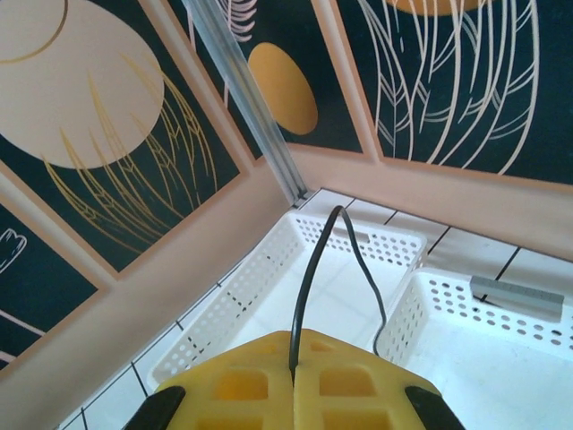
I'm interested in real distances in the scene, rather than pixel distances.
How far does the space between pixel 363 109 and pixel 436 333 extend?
32.2 cm

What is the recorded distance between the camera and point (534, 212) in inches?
16.87

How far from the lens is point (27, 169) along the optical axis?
1.723ft

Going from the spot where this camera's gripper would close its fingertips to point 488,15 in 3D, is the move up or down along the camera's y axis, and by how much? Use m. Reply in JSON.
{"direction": "up", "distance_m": 0.222}

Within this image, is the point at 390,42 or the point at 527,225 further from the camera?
the point at 527,225

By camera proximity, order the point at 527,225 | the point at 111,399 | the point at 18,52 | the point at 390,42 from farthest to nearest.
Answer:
the point at 111,399, the point at 18,52, the point at 527,225, the point at 390,42

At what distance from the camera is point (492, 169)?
16.98 inches

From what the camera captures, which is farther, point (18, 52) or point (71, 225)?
point (71, 225)

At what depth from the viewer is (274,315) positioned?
1.839 feet

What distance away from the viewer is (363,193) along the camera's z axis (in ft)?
2.211

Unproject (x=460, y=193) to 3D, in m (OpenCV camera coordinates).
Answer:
(0.245, -0.036, 0.495)

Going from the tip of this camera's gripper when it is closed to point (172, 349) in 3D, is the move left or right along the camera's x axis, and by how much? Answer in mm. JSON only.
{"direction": "left", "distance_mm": 161}

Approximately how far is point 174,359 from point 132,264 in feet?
0.780

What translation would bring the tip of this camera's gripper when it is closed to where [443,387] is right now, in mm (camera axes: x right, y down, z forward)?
(170, 149, 289)

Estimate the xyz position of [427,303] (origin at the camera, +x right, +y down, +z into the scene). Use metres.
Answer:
(0.174, 0.104, 0.435)

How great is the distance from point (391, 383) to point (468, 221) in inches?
20.44

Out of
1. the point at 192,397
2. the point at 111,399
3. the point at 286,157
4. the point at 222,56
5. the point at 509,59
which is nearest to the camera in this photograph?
the point at 192,397

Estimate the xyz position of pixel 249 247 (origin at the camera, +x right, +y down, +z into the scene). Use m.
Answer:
(-0.078, 0.061, 0.748)

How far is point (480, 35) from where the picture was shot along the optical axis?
13.38 inches

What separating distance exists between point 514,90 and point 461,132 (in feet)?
0.266

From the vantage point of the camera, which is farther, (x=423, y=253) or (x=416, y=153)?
(x=416, y=153)

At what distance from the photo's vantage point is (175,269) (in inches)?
28.02

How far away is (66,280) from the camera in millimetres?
595

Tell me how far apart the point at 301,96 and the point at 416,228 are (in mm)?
296

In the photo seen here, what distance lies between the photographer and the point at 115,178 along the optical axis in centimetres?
60.4

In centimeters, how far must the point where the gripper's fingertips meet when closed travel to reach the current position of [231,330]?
49.7

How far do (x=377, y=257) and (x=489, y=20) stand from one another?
32.3 cm
